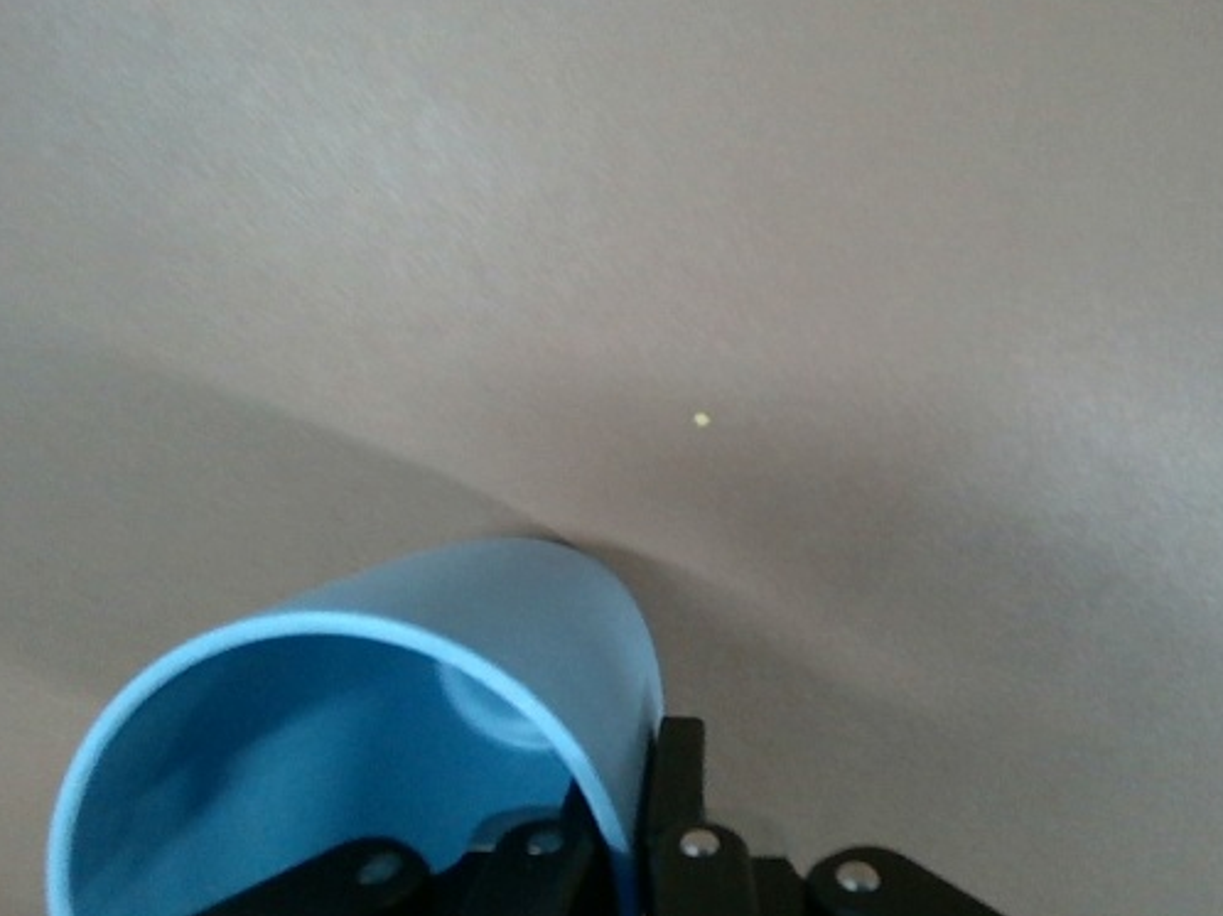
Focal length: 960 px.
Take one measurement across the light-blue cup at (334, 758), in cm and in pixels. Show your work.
Actual size: about 7.2 cm
Opposite edges: (90, 734), (640, 790)
Size in pixels = sqrt((640 - 90)^2 + (790 - 734)^2) = 553 px
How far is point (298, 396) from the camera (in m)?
0.220
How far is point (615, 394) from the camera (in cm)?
22.6
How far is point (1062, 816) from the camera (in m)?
0.250
